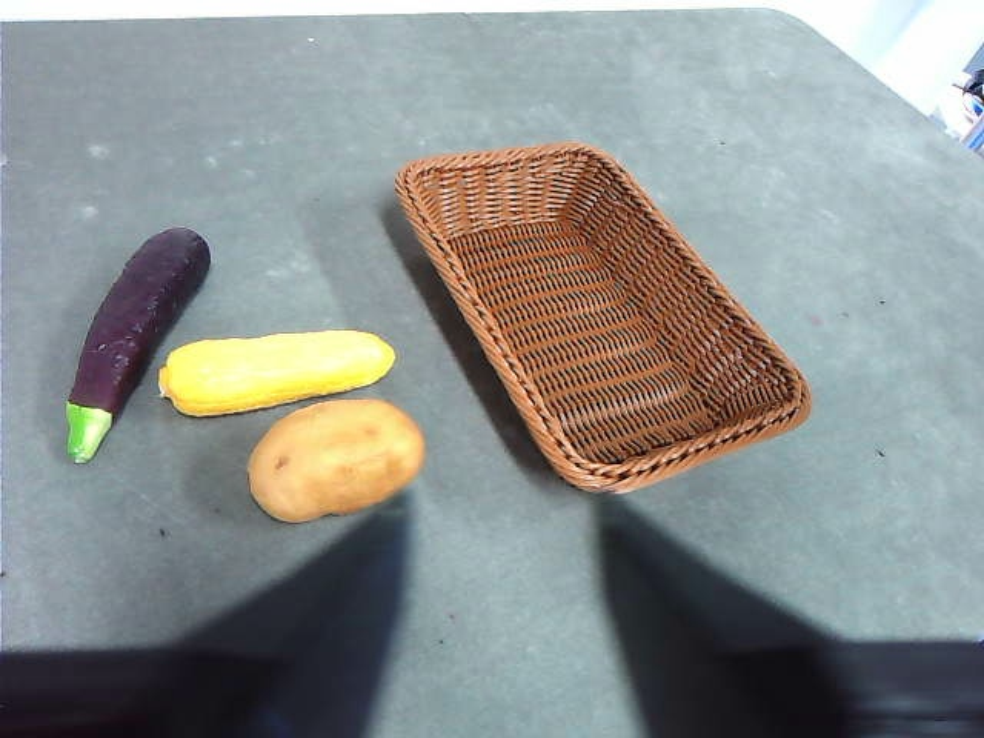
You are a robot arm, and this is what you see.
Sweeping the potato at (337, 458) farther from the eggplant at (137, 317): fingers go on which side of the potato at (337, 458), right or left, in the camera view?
left
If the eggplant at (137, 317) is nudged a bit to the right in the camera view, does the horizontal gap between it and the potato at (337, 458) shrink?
yes
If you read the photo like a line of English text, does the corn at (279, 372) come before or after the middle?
before
